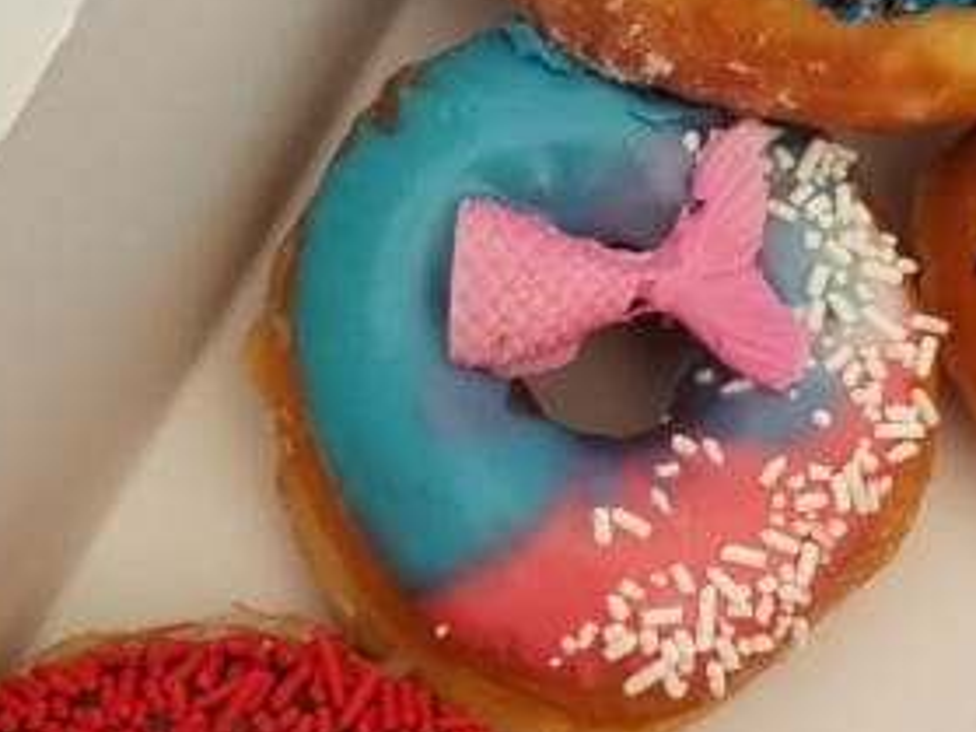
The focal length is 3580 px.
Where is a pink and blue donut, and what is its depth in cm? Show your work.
Location: (547, 499)
Edge pixels: (365, 113), (771, 660)
Size in the image = sqrt((771 - 365)^2 + (660 - 113)^2) = 681 px
True size: about 9.0 cm
Distance from the camera = focal length * true size / size in the image = 3580 * 9.0 / 681 = 47.3 cm
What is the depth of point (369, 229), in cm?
47.2
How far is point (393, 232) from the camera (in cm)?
47.2
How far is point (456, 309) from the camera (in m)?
0.46
